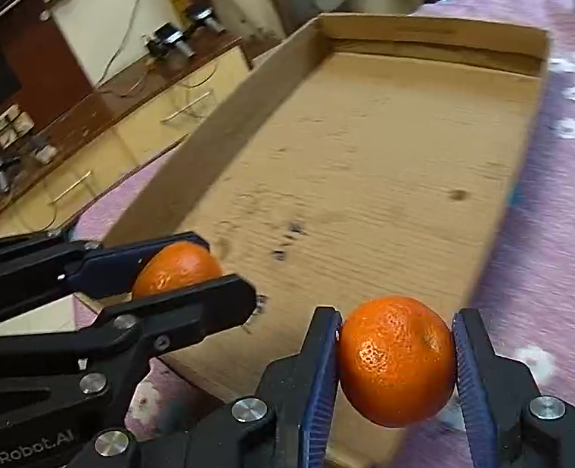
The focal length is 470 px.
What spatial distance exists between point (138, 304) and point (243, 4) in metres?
2.160

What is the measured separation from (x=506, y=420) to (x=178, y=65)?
1.872 meters

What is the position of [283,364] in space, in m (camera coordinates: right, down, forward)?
(-0.002, 0.028, 0.099)

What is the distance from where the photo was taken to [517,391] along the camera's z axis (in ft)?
0.264

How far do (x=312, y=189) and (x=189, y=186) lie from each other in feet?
0.287

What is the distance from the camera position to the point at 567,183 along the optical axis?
0.754 feet

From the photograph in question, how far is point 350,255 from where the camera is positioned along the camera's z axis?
0.248 m

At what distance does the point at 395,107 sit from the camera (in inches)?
12.50

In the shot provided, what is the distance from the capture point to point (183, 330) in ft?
0.455

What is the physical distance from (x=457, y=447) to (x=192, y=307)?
12.0 cm

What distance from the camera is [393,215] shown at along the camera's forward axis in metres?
0.255

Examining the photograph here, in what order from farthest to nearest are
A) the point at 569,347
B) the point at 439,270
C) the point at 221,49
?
the point at 221,49 → the point at 439,270 → the point at 569,347

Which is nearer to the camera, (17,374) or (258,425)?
(258,425)

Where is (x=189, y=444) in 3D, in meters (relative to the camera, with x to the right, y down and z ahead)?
(-0.019, 0.037, 0.075)

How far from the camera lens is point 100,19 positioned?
1.799 metres

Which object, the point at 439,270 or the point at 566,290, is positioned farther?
the point at 439,270

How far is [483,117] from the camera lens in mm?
284

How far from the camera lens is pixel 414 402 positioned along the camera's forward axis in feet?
0.330

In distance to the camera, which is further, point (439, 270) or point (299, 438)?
point (439, 270)

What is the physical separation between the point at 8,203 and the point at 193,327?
5.930 feet

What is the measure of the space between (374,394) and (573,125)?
24.9cm

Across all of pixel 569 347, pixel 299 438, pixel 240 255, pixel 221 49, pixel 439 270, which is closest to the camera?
pixel 299 438

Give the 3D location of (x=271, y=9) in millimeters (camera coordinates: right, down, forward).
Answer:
(-109, -1018, 1973)
